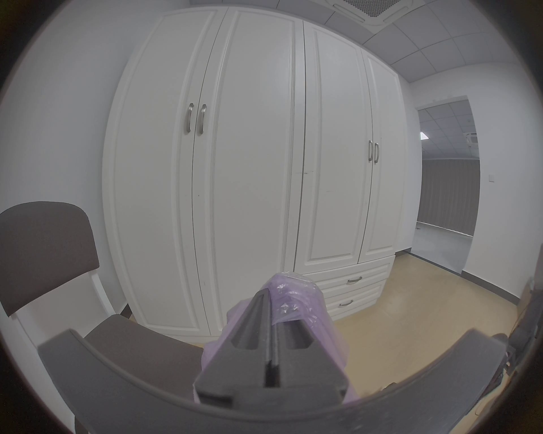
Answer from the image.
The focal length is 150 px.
Question: Say how far the spot at pixel column 200, row 202 is from the spot at pixel column 196, row 111. Use inches.
Answer: 12.7 in

Question: Is it the case that the spot at pixel column 200, row 202 lies farther from the camera than the spot at pixel column 266, row 304?
Answer: yes

Question: What's the camera's distance to the spot at pixel column 263, row 311 in inches?
Answer: 2.5 in

Question: is the spot at pixel column 387, row 212 more distant from the lens than the spot at pixel column 313, row 245
Answer: yes

Question: If you measured straight from the spot at pixel column 266, row 304 to the spot at pixel column 387, row 212 with a ruler, what would you get in inches?
Answer: 37.4 in

Question: How far is the spot at pixel column 221, row 220 from me, looking through this camera in inches?
Answer: 19.8 in

Question: Compute the depth of the spot at pixel column 196, row 111 in camera coordinates. Use inches.
Answer: 15.8 in

Question: distance from the spot at pixel column 313, row 245 to the spot at pixel column 221, row 220 in inches?
Answer: 15.5 in

